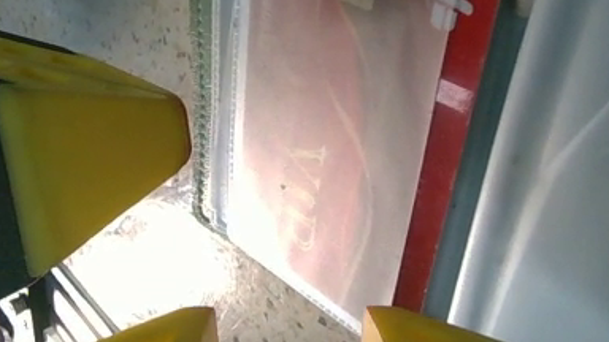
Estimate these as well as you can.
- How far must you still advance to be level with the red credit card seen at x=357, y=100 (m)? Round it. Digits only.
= 0.04
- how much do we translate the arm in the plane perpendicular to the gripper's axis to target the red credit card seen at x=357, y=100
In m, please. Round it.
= 0.01 to the right; 0.02 up
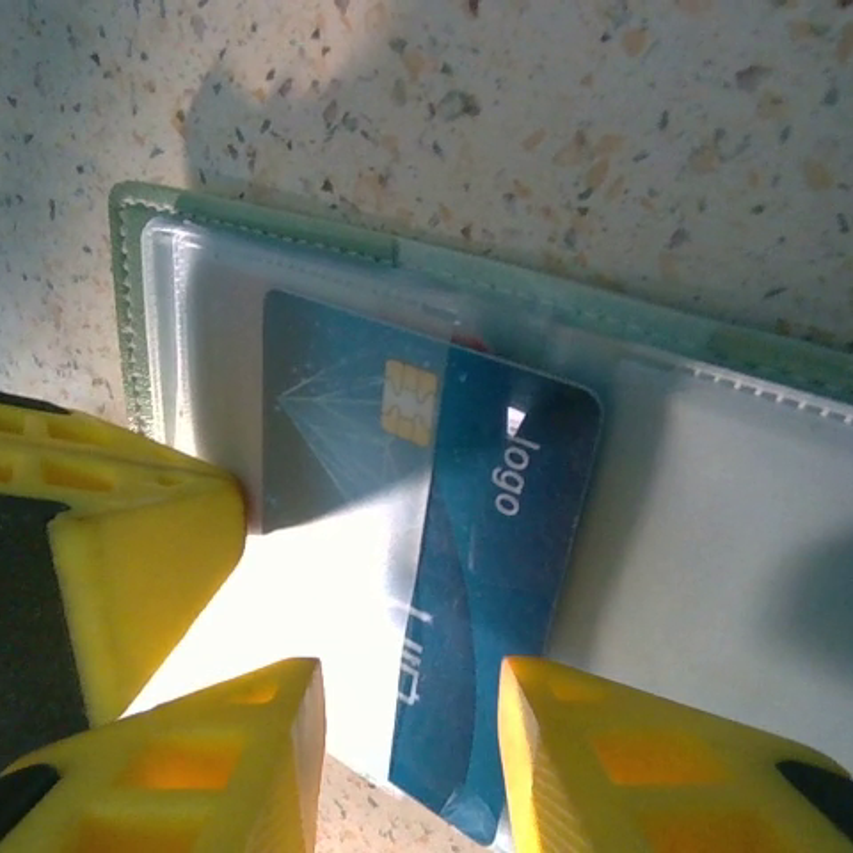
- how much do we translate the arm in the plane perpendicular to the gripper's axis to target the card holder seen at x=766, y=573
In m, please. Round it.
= 0.04 to the right; 0.02 up
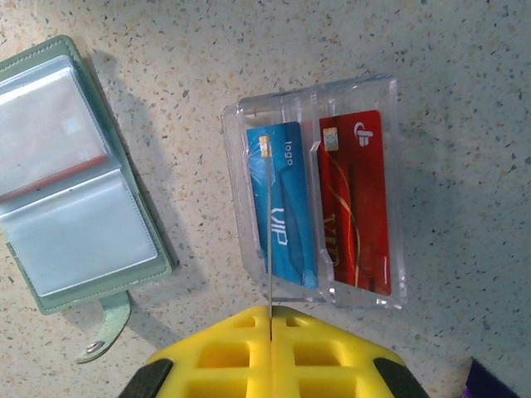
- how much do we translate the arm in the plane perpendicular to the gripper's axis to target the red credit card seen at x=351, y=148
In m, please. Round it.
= 0.04 to the right; 0.03 up
